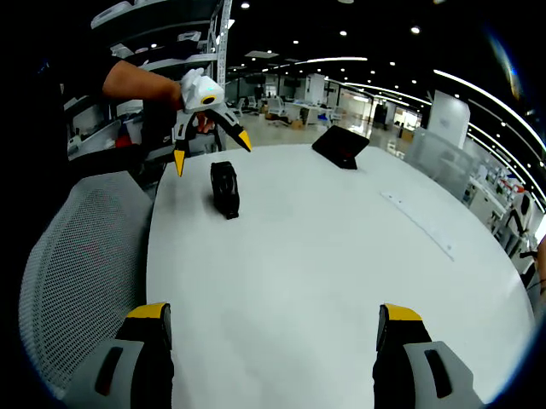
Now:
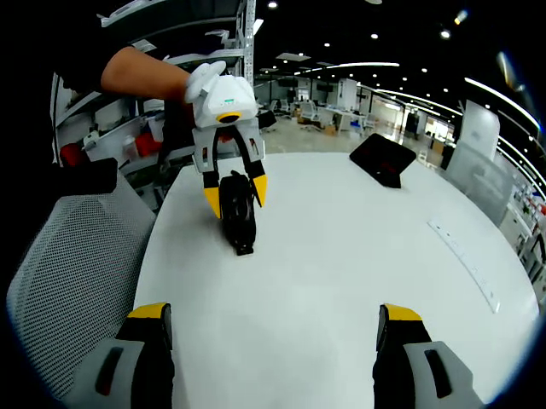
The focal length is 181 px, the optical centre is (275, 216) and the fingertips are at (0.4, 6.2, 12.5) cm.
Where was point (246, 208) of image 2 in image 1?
[232, 183]
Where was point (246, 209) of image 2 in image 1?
[232, 184]
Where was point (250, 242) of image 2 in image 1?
[236, 208]
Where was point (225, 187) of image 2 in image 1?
[216, 168]
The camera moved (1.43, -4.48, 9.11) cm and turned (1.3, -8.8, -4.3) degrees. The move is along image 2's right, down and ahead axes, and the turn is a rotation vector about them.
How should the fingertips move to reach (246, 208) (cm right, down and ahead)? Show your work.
Same point in image 1: (232, 183)
Lens distortion: too large to triangulate
Depth by eye ≈ 23.5 cm
Right of the camera = (x − centre x) × depth ÷ focal length = (246 − 275) × 23.5 ÷ 181 = -3.8 cm
Down from the camera = (y − centre y) × depth ÷ focal length = (208 − 216) × 23.5 ÷ 181 = -1.0 cm
From the fingertips = (right, down, depth) − fingertips = (-3.8, -1.0, 23.5) − (0.4, 6.2, 12.5) = (-4.2, -7.2, 11.0) cm
Between the fingers? no
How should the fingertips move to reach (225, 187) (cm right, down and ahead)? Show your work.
Same point in image 1: (216, 168)
Lens distortion: too large to triangulate
Depth by eye ≈ 23.6 cm
Right of the camera ≈ -6.7 cm
Down from the camera ≈ -3.9 cm
From the fingertips = (right, down, depth) − fingertips = (-6.7, -3.9, 23.6) − (0.4, 6.2, 12.5) = (-7.1, -10.1, 11.1) cm
Between the fingers? no
